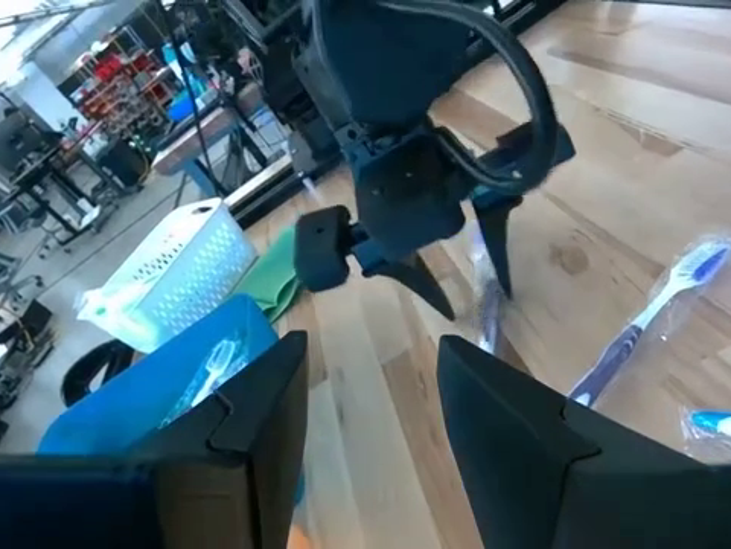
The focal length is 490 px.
The spot at pixel <247, 90> is less than 0.8 m from camera, true? Return a boolean. Answer: false
The spot at pixel <638, 426> or the spot at pixel <119, 38>, which one's closer? Reply in plain English. Answer: I'd say the spot at pixel <638, 426>.
please estimate depth for the spot at pixel <209, 304>
Reply in plain English. Answer: 0.57 m from the camera.
Find the distance between the spot at pixel <70, 57> and the camera. Reply in plain English. Answer: About 4.55 m.
What distance is there between the spot at pixel <209, 304> and the spot at pixel <119, 38>? Reply in plain English. Answer: Estimated: 5.18 m.
Does the spot at pixel <550, 493> lie farther from the camera than the spot at pixel <69, 38>? Return a boolean. Answer: false
